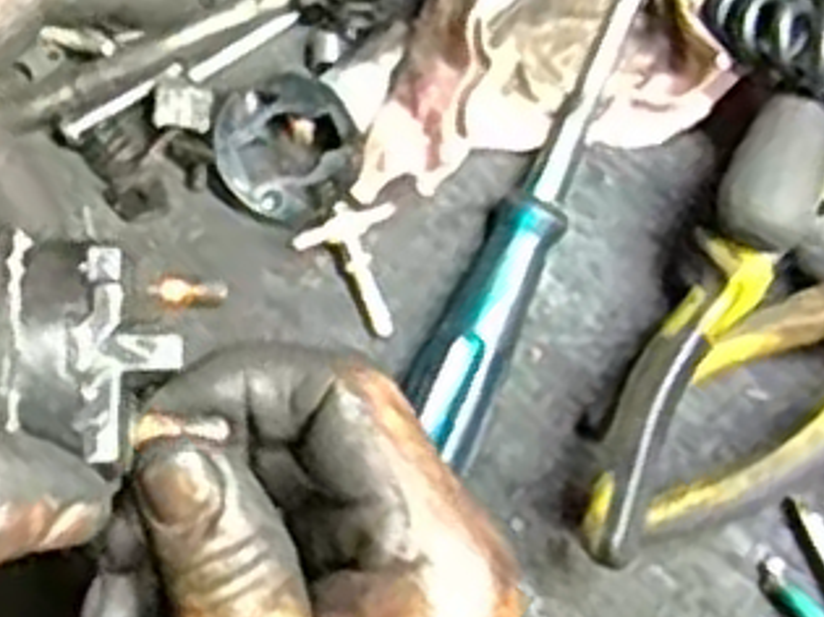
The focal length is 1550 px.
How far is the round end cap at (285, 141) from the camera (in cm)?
49.2
